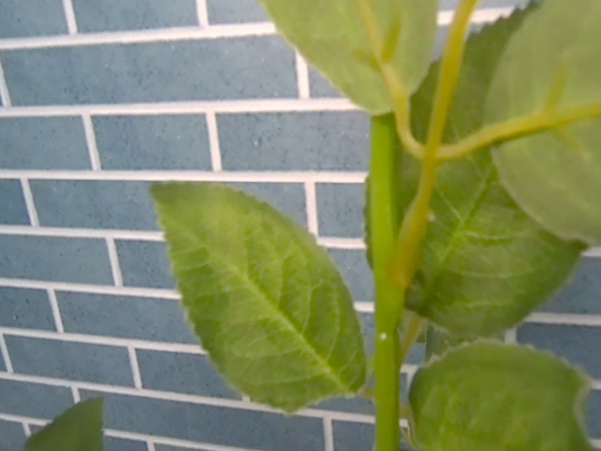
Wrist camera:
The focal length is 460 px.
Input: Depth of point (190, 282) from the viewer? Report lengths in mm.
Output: Approx. 95 millimeters
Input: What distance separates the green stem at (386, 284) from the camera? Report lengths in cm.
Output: Approx. 8.6 centimeters
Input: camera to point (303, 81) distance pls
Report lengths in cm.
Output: Approx. 27.6 centimeters
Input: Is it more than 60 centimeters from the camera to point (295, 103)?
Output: Nope
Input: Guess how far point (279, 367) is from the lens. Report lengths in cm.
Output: Approx. 9.5 centimeters
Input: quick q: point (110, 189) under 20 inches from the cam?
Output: Yep
